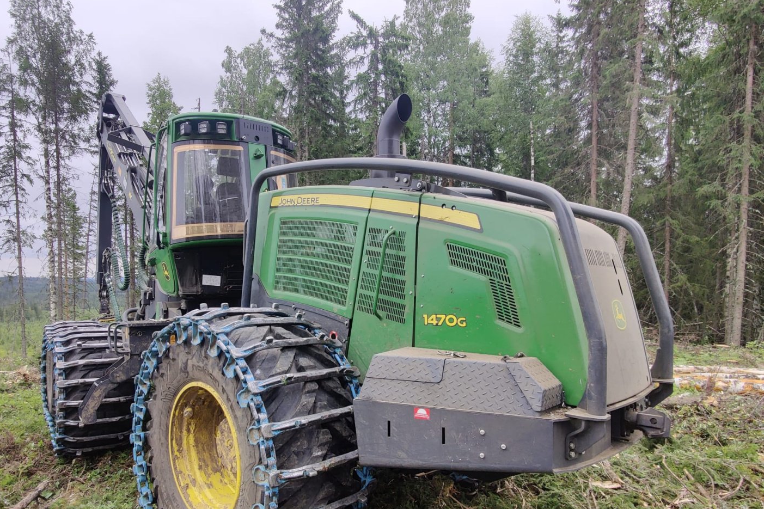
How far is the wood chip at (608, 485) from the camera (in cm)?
398.2
